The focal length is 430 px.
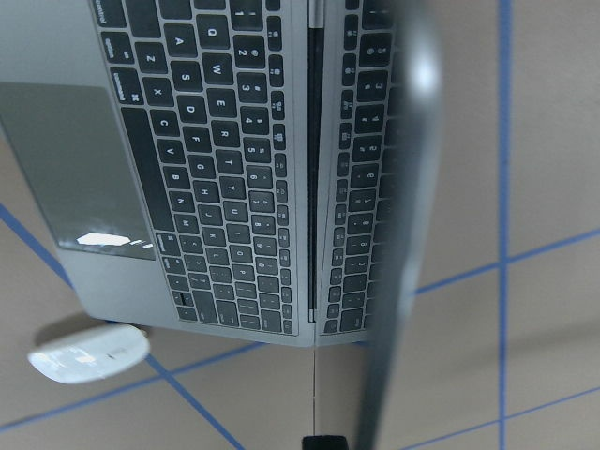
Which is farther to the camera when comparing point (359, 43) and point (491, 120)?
point (491, 120)

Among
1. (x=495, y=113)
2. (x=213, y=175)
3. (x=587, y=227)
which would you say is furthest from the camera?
(x=587, y=227)

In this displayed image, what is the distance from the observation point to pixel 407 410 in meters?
0.628

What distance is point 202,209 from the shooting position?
299 mm

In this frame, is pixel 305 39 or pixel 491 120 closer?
pixel 305 39

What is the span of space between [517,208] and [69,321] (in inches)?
17.31

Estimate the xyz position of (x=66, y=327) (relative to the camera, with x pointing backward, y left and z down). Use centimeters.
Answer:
(-42.3, 22.8, 9.8)

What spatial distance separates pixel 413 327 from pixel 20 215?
40.6 centimetres

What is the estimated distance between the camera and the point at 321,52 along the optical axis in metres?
0.239

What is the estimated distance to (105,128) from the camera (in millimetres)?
273

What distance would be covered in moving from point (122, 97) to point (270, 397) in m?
0.419

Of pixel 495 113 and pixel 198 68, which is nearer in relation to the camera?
pixel 198 68

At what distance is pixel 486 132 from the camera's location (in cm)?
35.3

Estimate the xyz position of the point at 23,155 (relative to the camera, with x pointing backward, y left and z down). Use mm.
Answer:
(-297, 189, -49)

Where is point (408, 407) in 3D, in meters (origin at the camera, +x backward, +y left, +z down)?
(-0.624, -0.155, 0.259)

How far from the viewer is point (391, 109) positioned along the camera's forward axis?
26.5 cm

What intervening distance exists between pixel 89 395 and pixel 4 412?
0.320 ft

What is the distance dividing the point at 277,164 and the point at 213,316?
0.164m

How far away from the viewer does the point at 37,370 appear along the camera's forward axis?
0.456 meters

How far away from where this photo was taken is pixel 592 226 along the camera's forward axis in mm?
443

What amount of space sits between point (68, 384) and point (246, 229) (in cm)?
32.8

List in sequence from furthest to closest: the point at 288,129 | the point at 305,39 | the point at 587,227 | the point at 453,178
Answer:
the point at 587,227 → the point at 453,178 → the point at 288,129 → the point at 305,39

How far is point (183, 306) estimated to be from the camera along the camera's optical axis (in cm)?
37.2
